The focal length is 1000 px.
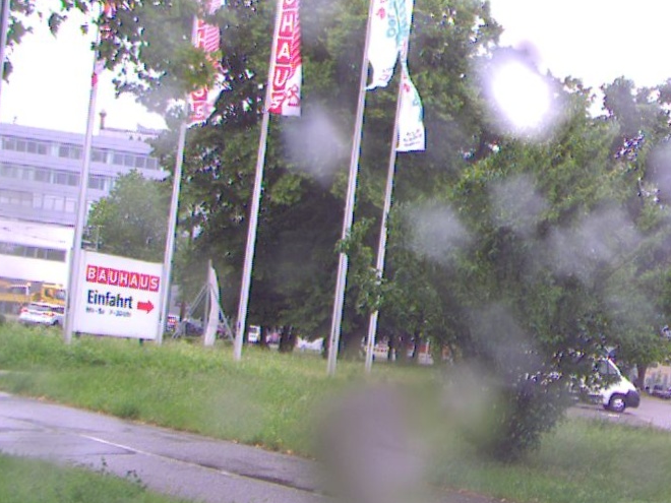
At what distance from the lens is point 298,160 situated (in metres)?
48.2

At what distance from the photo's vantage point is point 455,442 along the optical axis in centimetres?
1544

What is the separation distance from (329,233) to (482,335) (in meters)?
38.7

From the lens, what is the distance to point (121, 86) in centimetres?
867

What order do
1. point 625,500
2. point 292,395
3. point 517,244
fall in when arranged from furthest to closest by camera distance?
point 292,395 → point 517,244 → point 625,500

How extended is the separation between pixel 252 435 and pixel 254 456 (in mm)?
1517

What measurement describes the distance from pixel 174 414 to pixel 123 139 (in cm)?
725

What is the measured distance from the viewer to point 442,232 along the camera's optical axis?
38.8 feet

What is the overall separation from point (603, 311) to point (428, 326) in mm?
2461

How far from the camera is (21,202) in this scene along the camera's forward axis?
8.55m

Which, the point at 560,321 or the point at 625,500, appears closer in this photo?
the point at 625,500

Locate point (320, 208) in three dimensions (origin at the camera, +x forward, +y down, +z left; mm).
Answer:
(50203, -1912, 528)

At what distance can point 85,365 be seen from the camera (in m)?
22.1

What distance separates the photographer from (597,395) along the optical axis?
14.0m

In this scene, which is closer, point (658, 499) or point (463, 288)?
point (658, 499)

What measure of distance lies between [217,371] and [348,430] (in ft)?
30.0

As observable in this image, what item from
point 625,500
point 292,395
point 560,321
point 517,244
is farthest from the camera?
point 292,395

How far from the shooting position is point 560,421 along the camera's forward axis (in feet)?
42.3

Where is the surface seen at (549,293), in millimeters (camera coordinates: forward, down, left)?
(12200, 458, -2595)

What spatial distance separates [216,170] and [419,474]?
44393mm

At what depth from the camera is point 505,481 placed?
11188 millimetres

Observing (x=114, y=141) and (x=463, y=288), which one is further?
(x=463, y=288)

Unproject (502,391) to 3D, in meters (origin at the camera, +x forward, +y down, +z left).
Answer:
(13.21, 1.76, -2.18)
